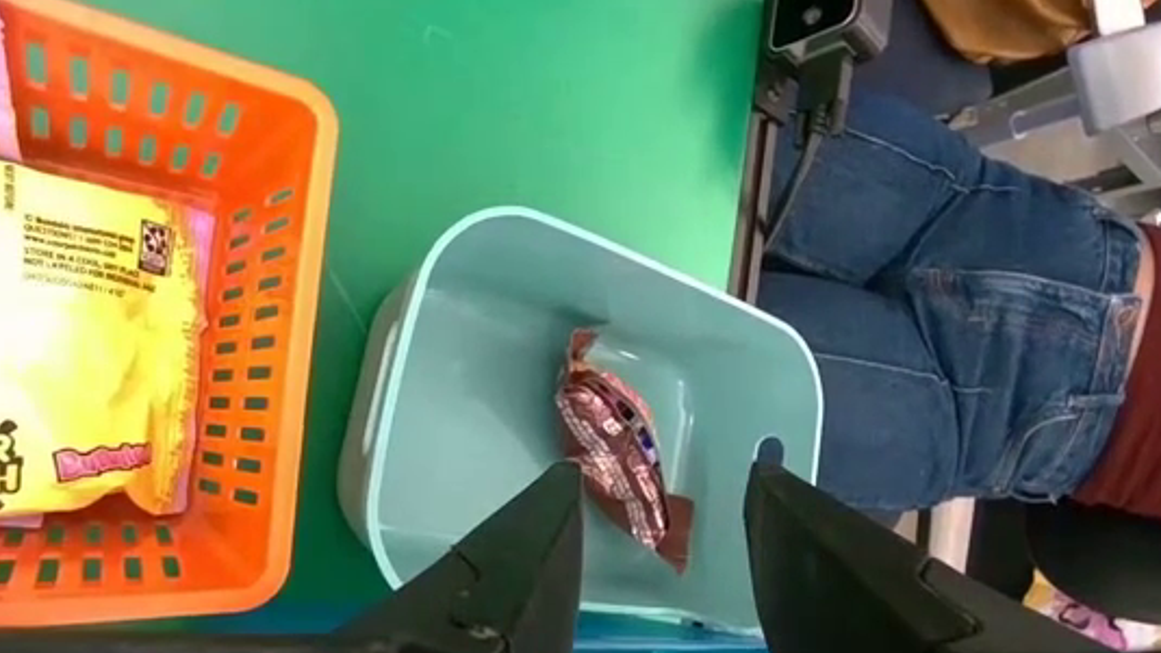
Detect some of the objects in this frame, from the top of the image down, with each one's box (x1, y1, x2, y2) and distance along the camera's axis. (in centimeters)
1. light blue plastic bin: [339, 208, 822, 631]; 22.8 cm
2. brown wrapped candy: [556, 330, 692, 573]; 23.2 cm

